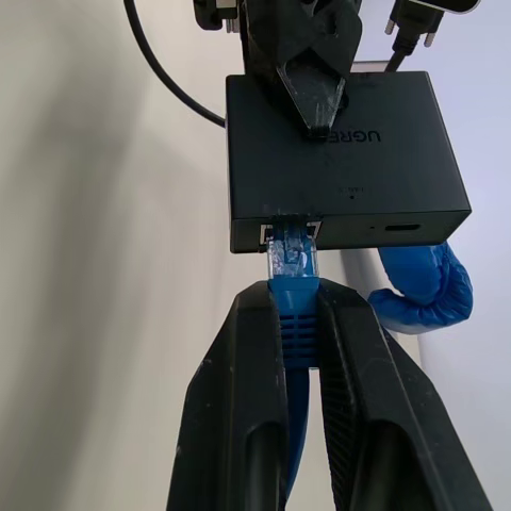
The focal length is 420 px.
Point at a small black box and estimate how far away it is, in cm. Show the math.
Location: (381, 185)
Edge pixels: (229, 164), (454, 158)
Apparent size = sqrt((454 - 229)**2 + (164 - 158)**2) = 225 px
Actual size ~ 6.0 cm
Depth = focal length * actual size / apparent size = 420 * 6.0 / 225 = 11.2 cm
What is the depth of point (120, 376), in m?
0.22
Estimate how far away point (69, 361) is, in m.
0.20
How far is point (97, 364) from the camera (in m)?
0.21
